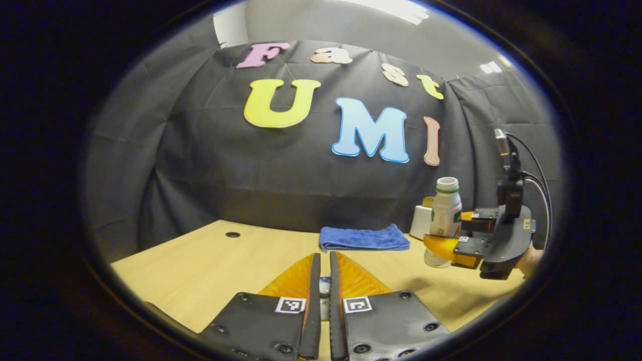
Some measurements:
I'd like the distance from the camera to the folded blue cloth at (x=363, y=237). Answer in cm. 57.1 centimeters
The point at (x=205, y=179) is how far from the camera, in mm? 610 millimeters
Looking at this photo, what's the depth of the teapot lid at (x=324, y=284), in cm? 6.9 centimeters
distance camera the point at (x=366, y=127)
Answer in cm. 68.9 centimeters
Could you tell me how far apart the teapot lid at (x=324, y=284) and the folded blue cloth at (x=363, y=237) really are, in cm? 55.6 centimeters
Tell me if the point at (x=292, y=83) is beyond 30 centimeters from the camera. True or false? True
